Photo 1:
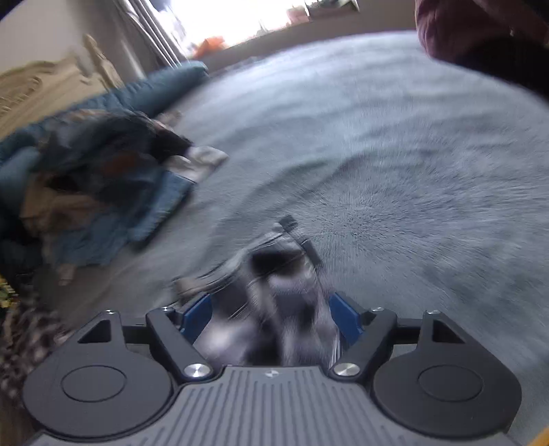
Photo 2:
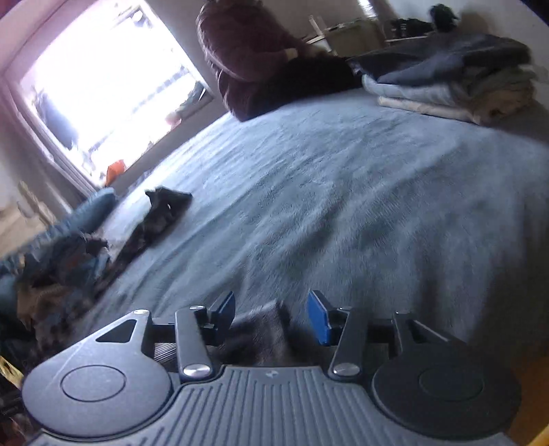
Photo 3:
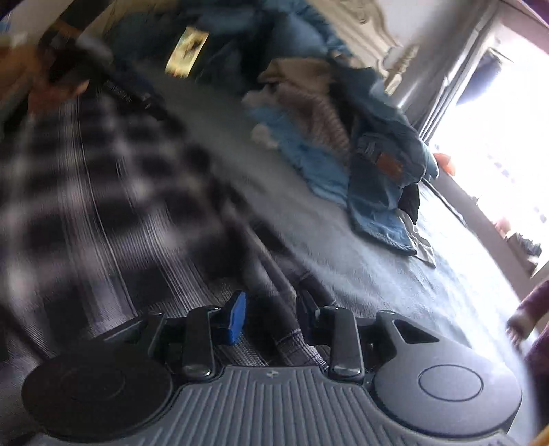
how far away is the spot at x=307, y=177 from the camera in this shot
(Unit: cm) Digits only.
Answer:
40.0
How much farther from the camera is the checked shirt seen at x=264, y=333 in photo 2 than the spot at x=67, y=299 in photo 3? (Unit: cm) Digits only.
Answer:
4.7
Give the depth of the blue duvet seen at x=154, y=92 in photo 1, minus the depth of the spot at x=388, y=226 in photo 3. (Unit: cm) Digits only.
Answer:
49.9
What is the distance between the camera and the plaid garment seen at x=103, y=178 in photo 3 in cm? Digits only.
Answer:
18.3
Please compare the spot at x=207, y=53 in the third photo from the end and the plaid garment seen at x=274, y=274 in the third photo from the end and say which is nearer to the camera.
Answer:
plaid garment seen at x=274, y=274 in the third photo from the end
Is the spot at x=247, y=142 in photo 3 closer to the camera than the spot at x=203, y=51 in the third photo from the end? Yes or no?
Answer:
yes
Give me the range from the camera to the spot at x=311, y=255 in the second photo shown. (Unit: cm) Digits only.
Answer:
21.3
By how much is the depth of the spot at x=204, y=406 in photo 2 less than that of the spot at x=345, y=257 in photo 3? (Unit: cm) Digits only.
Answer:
23.3
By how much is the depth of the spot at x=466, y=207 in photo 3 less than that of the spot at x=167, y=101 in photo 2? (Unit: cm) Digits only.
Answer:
88.5
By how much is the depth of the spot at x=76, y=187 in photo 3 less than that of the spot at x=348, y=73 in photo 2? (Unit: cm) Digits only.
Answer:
39.3
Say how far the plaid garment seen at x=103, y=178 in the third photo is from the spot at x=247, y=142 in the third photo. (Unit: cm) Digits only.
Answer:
25.2
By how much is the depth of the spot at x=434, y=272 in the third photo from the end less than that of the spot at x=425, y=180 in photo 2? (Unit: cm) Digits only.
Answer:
3.7
